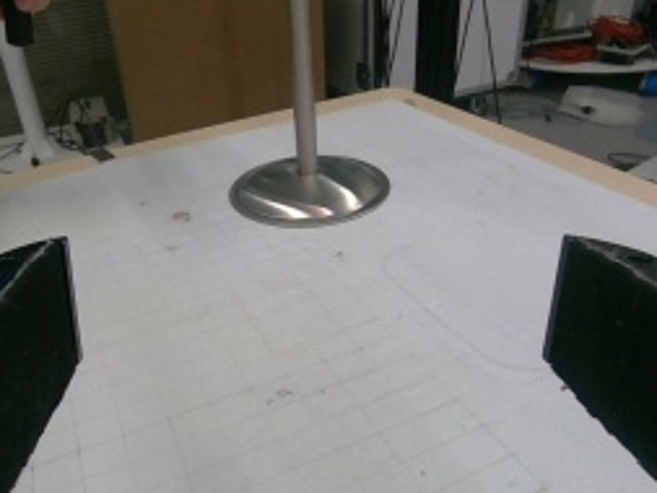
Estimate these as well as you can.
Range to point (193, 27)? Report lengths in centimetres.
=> 194.8 cm.
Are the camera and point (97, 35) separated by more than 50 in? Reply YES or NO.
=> YES.
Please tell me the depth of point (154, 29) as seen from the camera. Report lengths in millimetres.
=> 1902 mm.
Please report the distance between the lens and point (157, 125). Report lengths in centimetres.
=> 207.1 cm.
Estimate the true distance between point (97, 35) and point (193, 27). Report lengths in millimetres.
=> 967 mm.
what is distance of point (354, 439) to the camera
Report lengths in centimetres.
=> 27.9 cm.
